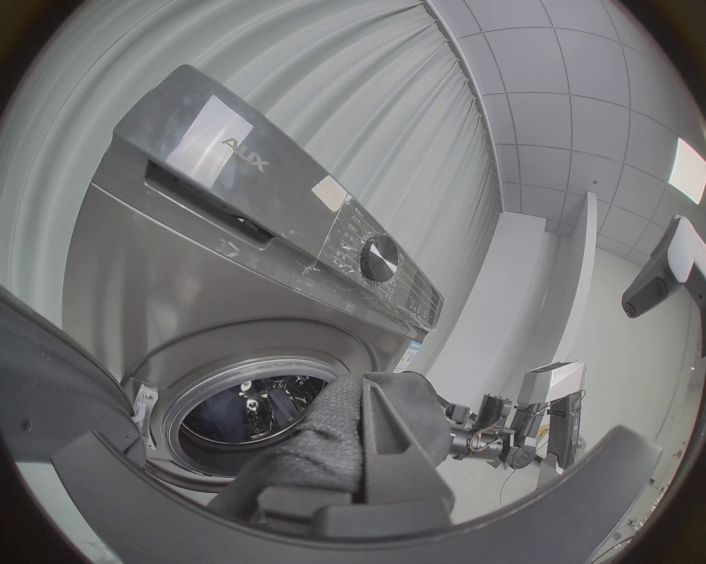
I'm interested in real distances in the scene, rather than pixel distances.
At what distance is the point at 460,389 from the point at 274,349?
8.585 ft

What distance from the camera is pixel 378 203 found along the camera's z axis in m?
0.885

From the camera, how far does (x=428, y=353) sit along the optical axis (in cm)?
205.9

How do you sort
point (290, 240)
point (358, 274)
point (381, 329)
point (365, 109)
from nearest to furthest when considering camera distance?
point (290, 240) → point (358, 274) → point (381, 329) → point (365, 109)

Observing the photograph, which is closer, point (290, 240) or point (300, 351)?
point (290, 240)

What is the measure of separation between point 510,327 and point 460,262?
1150 mm

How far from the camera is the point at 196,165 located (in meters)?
0.099

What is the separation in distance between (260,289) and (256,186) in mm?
92

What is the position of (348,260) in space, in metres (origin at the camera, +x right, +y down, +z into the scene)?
(-0.005, -0.024, 0.213)

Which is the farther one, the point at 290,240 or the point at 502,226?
the point at 502,226

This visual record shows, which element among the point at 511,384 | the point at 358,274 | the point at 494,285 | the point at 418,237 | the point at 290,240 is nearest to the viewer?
the point at 290,240

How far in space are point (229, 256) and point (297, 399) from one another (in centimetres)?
57.4

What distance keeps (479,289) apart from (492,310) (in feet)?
1.083

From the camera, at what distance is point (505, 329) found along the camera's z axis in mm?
1923

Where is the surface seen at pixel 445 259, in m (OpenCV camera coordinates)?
(0.782, -0.186, 1.509)

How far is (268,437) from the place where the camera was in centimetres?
34.8

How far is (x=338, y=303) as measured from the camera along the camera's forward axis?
0.757 ft

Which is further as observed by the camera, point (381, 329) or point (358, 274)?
point (381, 329)

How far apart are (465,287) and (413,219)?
4.925 feet

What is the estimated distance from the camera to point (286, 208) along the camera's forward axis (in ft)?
0.508

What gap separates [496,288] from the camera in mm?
2130

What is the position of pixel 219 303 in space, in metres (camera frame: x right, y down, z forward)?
(-0.120, 0.019, 0.151)

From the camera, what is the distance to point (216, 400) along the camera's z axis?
33.0 cm
